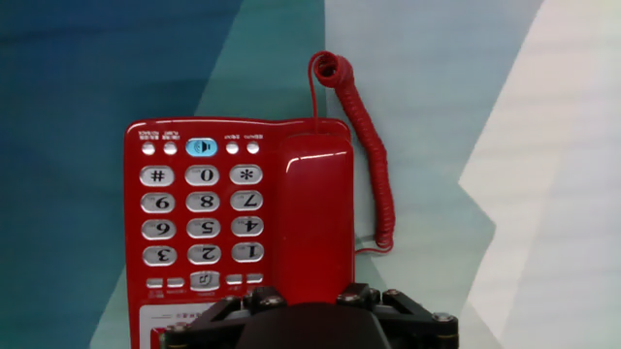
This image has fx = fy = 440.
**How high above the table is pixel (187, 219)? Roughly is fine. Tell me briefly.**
Relative to the table, the height of pixel (187, 219) is 4 cm.

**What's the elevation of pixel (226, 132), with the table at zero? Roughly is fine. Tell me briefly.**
Measured up from the table, pixel (226, 132) is at 3 cm.

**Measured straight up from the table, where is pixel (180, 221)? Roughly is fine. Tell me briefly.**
Measured up from the table, pixel (180, 221) is at 4 cm.

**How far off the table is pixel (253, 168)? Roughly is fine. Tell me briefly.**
Measured up from the table, pixel (253, 168) is at 3 cm.

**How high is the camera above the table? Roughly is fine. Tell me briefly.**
The lens's height over the table is 34 cm.

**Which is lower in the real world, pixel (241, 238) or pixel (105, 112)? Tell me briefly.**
Of pixel (241, 238) and pixel (105, 112), pixel (105, 112) is lower.

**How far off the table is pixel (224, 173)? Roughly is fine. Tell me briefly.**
Measured up from the table, pixel (224, 173) is at 3 cm.

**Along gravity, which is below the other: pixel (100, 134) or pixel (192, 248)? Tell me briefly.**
The one that's lower is pixel (100, 134).

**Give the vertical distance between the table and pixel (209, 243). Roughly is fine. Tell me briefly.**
Pixel (209, 243) is 4 cm above the table.

